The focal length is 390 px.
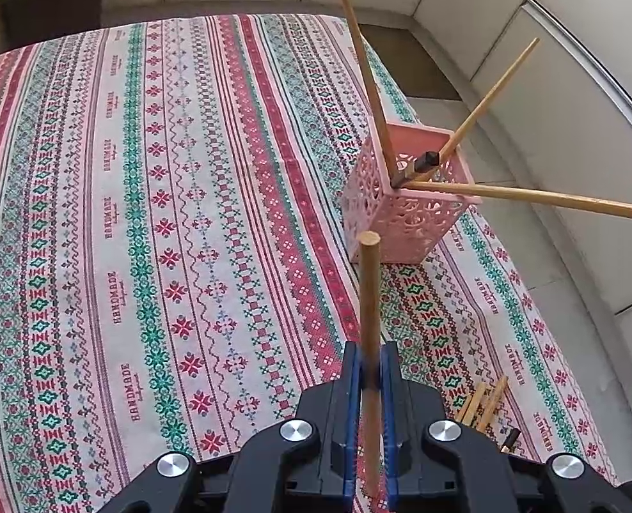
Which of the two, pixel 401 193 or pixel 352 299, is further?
pixel 352 299

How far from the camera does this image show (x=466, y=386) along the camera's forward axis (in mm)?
297

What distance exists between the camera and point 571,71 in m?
0.664

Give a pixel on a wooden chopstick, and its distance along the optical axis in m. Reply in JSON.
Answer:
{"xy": [371, 301], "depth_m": 0.112}

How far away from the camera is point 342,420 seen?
8.5 centimetres

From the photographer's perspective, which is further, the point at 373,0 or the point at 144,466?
the point at 373,0

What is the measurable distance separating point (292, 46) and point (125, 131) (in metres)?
0.249

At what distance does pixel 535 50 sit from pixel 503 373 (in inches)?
32.07

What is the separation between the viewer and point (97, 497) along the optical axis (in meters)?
0.198

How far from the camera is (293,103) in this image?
0.412 metres

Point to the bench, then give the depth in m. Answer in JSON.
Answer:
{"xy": [54, 224], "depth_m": 0.283}

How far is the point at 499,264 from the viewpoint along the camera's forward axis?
0.372 meters

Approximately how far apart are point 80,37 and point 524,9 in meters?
0.936

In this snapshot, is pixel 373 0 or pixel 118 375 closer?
pixel 118 375

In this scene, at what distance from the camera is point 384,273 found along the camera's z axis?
13.25 inches

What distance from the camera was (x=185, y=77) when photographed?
1.290 ft

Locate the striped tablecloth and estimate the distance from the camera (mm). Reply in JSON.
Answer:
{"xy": [131, 147], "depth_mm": 337}

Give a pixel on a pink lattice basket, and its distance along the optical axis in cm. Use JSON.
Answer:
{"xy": [406, 218], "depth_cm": 28.0}

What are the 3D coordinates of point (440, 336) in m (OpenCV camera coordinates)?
(0.101, 0.066, 0.309)

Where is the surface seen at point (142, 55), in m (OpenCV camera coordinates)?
(-0.215, -0.236, 0.396)

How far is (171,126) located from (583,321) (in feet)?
3.011
